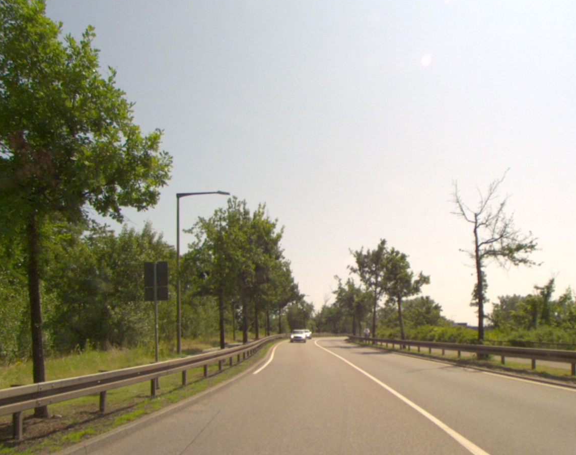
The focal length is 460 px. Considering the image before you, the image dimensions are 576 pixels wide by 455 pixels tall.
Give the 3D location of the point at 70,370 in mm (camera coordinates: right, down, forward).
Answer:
(-6565, 4367, 14164)

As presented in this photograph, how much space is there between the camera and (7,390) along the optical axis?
36.0 ft

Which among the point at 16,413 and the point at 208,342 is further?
the point at 208,342

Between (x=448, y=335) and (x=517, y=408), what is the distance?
23.3m

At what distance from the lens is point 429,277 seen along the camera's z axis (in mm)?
30407

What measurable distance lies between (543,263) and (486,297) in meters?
2.62

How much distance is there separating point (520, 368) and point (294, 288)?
5193 cm

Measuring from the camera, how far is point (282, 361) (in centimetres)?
2178

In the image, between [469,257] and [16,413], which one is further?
[469,257]

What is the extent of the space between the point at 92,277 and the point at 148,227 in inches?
180

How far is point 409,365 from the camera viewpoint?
18557 mm

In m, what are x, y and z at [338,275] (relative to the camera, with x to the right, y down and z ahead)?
(7.49, 7.03, 66.86)

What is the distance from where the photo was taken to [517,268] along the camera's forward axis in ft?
56.4

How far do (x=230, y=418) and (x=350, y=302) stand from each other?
189 feet

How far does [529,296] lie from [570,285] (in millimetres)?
2866

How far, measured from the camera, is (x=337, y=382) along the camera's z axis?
13169 mm

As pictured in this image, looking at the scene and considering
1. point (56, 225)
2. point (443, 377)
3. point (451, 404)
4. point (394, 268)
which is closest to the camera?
point (56, 225)

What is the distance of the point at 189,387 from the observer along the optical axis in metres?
11.7

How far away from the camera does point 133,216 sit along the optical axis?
8.26 m

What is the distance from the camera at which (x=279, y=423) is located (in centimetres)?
768

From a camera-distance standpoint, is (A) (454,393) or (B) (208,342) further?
(B) (208,342)

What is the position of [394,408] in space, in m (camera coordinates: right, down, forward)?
(2.16, 3.59, 8.63)

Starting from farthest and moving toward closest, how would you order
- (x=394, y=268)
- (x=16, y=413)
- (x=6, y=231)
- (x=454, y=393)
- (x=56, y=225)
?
(x=394, y=268)
(x=454, y=393)
(x=56, y=225)
(x=6, y=231)
(x=16, y=413)
